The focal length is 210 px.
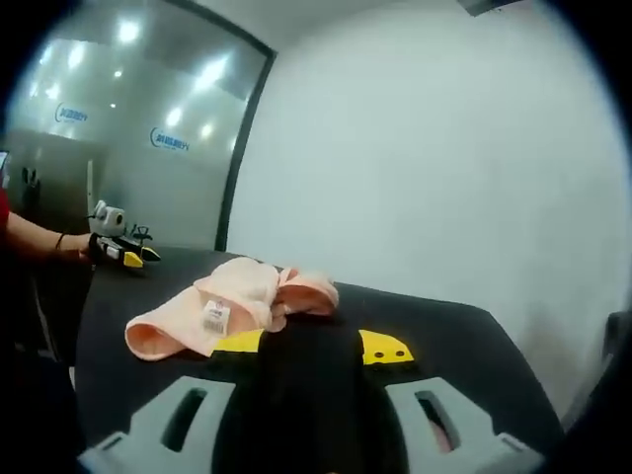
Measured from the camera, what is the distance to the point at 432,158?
1.829ft

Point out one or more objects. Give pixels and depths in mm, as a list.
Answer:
- towel (232, 308): 191 mm
- small white label (212, 317): 185 mm

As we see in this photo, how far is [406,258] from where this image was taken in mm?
597

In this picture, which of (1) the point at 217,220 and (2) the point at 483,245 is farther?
(1) the point at 217,220

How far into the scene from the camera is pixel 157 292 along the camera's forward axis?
0.267m

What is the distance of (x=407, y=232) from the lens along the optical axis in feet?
1.973

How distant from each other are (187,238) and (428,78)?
1.394 meters

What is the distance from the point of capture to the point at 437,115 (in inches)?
21.06

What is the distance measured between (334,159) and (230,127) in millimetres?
780

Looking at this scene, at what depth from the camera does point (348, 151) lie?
0.752 metres

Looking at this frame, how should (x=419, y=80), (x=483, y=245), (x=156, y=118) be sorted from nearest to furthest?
(x=483, y=245) → (x=419, y=80) → (x=156, y=118)

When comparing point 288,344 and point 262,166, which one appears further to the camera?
point 262,166

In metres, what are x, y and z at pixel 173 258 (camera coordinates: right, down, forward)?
(-0.486, 0.074, 0.589)

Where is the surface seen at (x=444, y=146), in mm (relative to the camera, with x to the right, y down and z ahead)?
(416, -289, 528)

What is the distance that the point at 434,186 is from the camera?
55.4cm

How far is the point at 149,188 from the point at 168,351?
1002 millimetres

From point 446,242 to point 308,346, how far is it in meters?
0.508

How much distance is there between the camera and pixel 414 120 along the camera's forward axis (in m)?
0.592
